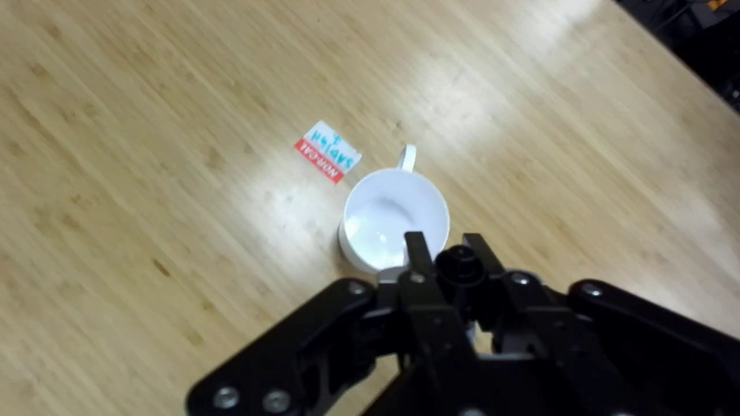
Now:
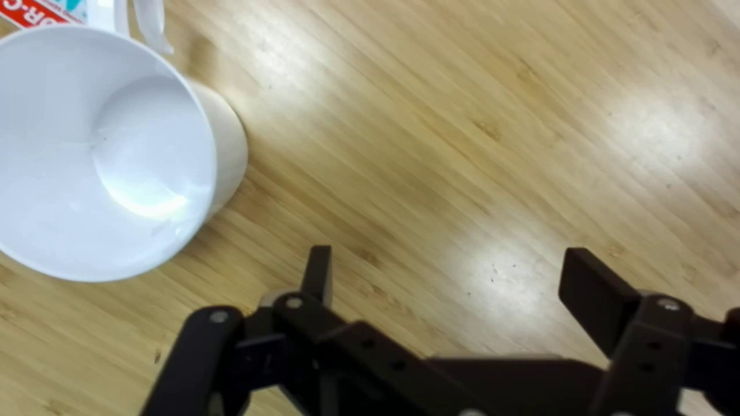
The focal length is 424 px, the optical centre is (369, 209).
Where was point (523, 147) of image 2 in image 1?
[565, 265]
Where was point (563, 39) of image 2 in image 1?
[584, 211]
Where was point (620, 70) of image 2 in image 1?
[615, 231]
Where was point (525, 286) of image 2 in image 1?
hidden
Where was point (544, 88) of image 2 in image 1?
[575, 235]
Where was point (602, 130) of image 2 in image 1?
[609, 262]
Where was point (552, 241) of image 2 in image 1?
hidden
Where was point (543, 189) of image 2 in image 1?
hidden
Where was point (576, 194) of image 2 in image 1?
hidden
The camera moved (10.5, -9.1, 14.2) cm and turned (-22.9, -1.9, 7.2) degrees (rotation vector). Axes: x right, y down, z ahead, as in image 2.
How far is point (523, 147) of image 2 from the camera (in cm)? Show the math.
In image 1: (565, 265)
Lens distortion: small
Corrected for the turn = (565, 265) rotated by (22.9, 1.9, -7.2) degrees = (586, 64)
Parallax in y = 64 - 147 = -83 px
Pixels from centre = 64 - 209 = -145 px
Depth = (focal length * move down - pixels from centre * move ahead) / parallax = (424 * (-9.1) - (-145) * 14.2) / (-83) = (-3858.4 - (-2059)) / (-83) = -1799.4 / (-83) = 21.7 cm
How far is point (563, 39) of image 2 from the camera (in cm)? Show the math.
In image 1: (584, 211)
Lens distortion: small
Corrected for the turn = (584, 211) rotated by (22.9, 1.9, -7.2) degrees = (611, -2)
Parallax in x = 611 - 563 = 48 px
Pixels from centre = 611 - 369 = 242 px
Depth = (focal length * move right - pixels from centre * move ahead) / parallax = (424 * 10.5 - 242 * 14.2) / 48 = (4452 - 3436.4) / 48 = 1015.6 / 48 = 21.2 cm
